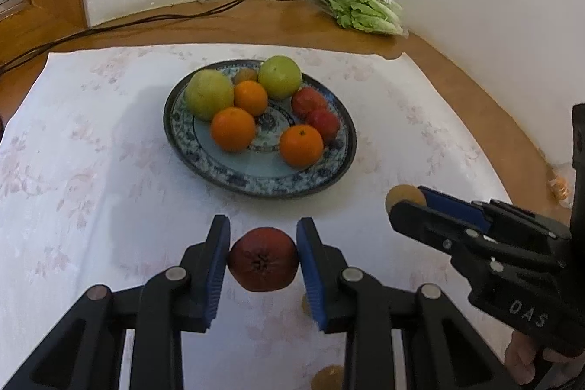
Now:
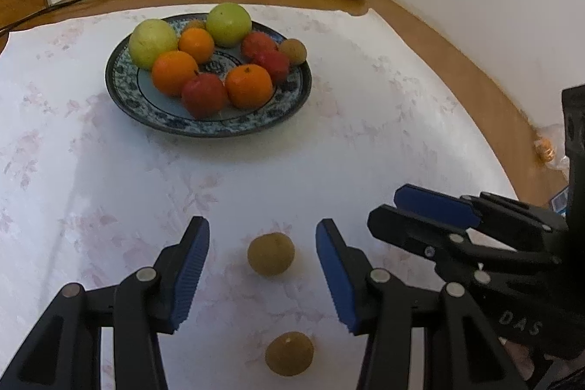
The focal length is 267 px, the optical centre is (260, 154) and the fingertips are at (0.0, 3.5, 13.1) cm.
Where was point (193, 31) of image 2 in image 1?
[249, 85]
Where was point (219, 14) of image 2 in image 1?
[272, 69]
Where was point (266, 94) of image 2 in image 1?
[318, 154]
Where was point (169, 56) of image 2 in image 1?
[230, 114]
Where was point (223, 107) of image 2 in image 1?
[278, 164]
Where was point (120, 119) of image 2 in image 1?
[178, 169]
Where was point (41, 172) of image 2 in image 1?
[99, 215]
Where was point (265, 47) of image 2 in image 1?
[317, 106]
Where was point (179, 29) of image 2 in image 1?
[230, 75]
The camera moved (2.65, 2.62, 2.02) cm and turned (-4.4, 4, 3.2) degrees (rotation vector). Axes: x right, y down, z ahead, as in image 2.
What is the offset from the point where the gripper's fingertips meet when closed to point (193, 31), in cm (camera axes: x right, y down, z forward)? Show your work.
Same point in image 1: (249, 85)
Lens distortion: too large to triangulate
Estimated depth ≈ 20.4 cm
Right of the camera ≈ -5.7 cm
Down from the camera ≈ -10.4 cm
Offset = (right, down, depth) - fingertips = (-5.7, -10.4, 20.4) - (0.0, 3.5, 13.1) = (-5.7, -13.9, 7.3) cm
Between the fingers? no
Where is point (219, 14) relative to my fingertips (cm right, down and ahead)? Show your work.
Same point in image 1: (272, 69)
Lens distortion: too large to triangulate
Estimated depth ≈ 21.4 cm
Right of the camera ≈ -3.8 cm
Down from the camera ≈ -12.6 cm
Offset = (right, down, depth) - fingertips = (-3.8, -12.6, 21.4) - (0.0, 3.5, 13.1) = (-3.8, -16.1, 8.3) cm
Between the fingers? no
